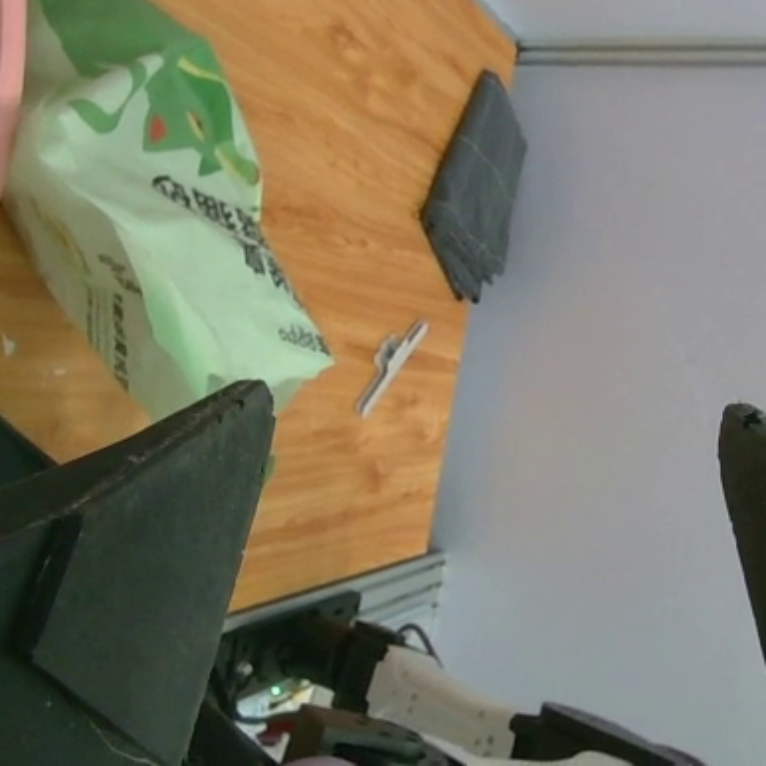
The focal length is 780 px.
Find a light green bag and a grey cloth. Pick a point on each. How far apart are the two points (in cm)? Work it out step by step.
Light green bag: at (133, 177), depth ≈ 39.7 cm
Grey cloth: at (468, 210), depth ≈ 97.1 cm
Difference across the image ≈ 16.0 cm
Depth difference = 97.1 − 39.7 = 57.4 cm
Straight-line distance = √(difference across the image² + depth difference²) = √(16.0² + 57.4²) = 59.6 cm
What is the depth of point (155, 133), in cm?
42.9
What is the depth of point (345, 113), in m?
0.77
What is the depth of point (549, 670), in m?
1.01
